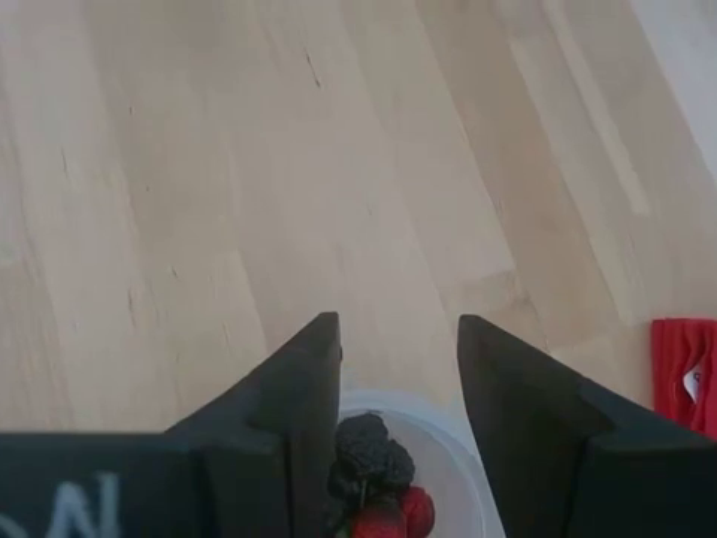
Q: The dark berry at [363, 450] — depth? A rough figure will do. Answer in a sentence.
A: From where the picture was taken, the dark berry at [363, 450] is about 8 in away.
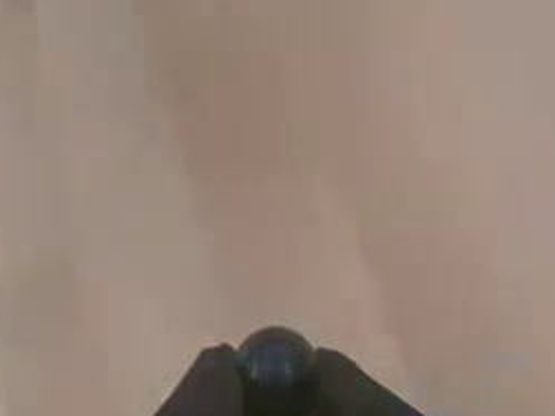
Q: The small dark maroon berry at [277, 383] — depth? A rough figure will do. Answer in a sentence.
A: From where the picture was taken, the small dark maroon berry at [277, 383] is about 4 in away.
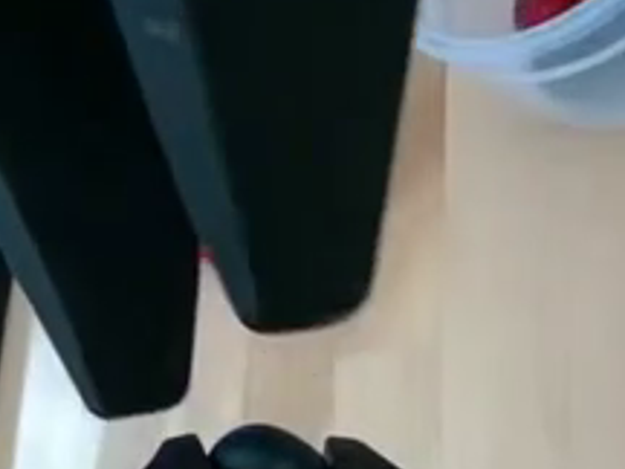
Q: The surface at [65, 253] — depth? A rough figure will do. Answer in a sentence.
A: From where the picture was taken, the surface at [65, 253] is about 4 in away.
